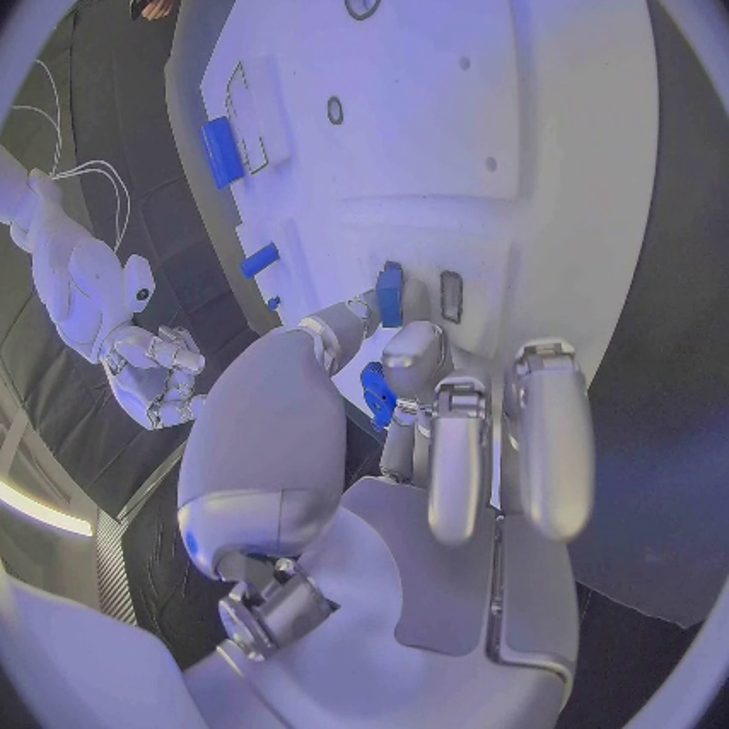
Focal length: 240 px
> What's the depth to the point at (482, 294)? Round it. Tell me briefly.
Approximately 10 cm.
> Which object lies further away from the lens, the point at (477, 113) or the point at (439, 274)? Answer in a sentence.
It would be the point at (439, 274).
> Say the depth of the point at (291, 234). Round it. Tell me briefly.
Maybe 19 cm.
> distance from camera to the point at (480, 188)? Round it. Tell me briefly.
About 7 cm from the camera.
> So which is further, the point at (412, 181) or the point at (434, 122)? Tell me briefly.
Looks like the point at (412, 181).
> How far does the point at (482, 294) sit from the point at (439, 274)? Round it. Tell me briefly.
About 2 cm apart.
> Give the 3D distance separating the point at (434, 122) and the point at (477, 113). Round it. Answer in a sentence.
It comes to 2 cm.
